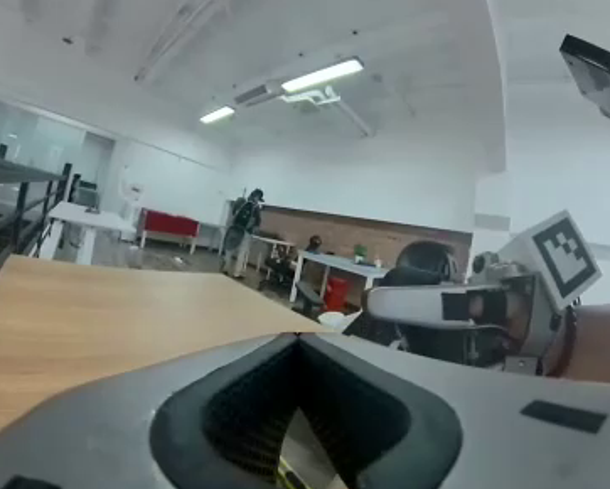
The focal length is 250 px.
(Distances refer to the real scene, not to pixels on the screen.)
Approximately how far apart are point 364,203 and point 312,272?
4.586 feet

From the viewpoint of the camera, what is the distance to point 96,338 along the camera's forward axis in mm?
360

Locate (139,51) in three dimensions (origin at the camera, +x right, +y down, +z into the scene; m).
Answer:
(-2.890, -3.293, 3.138)

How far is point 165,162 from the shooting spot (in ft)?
16.30

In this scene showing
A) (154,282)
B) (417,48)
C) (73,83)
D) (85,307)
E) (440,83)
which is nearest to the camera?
(85,307)

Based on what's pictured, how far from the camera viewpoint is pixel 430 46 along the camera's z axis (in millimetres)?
2181

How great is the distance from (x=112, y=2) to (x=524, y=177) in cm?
581.8

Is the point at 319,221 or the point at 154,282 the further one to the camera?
the point at 319,221

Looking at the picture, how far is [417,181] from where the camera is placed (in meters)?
3.30

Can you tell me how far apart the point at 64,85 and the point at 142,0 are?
283.3 centimetres

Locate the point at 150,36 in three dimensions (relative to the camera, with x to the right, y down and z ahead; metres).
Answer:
(-2.385, -3.169, 2.747)

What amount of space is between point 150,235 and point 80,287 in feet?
17.40

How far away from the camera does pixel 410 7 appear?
5.835 ft

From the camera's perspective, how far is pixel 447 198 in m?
3.04

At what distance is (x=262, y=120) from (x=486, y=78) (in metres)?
4.66

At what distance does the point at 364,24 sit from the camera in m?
2.15

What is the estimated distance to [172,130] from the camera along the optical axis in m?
4.89

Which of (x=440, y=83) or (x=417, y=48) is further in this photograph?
(x=440, y=83)

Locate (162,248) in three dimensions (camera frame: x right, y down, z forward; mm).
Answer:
(-2907, 142, 4795)

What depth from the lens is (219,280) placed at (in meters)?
1.02

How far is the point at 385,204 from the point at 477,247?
54.50 inches

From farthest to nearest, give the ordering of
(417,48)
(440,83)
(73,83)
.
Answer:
(73,83), (440,83), (417,48)

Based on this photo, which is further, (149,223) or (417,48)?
(149,223)
